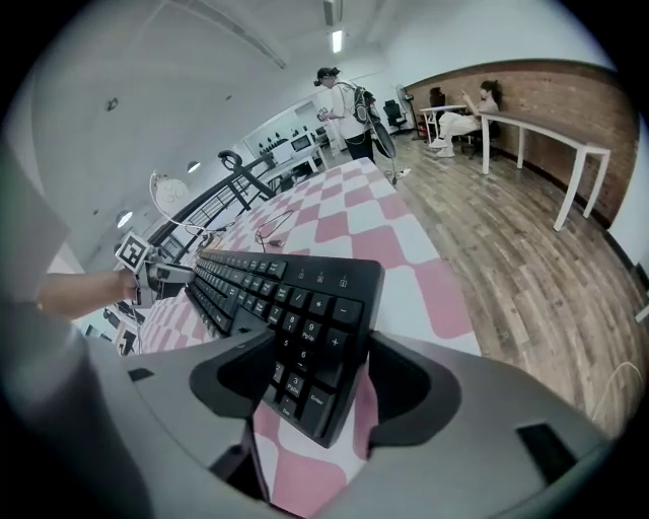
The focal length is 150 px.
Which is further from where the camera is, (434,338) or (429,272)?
(429,272)

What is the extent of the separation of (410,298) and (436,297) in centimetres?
2.6

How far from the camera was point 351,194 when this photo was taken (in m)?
0.36

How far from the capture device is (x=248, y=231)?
0.51m

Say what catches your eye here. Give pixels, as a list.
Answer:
- keyboard [273, 288]

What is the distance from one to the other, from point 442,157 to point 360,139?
64.95 inches

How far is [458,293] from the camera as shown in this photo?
118 mm

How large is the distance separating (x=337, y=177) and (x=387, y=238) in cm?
38.3

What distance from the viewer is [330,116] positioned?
138.3 cm

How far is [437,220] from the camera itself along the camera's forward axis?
1145 mm

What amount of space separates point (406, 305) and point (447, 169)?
2.54 m

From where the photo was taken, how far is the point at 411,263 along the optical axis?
16.7 cm

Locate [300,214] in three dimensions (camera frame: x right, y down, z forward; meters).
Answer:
(-0.057, -0.119, 0.405)

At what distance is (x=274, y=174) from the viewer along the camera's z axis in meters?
1.87

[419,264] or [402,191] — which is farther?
[402,191]

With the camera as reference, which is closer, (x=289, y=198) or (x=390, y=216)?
(x=390, y=216)

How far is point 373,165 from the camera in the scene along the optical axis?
44.3cm

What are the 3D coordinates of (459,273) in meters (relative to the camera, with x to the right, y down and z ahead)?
(0.885, 0.096, 0.787)
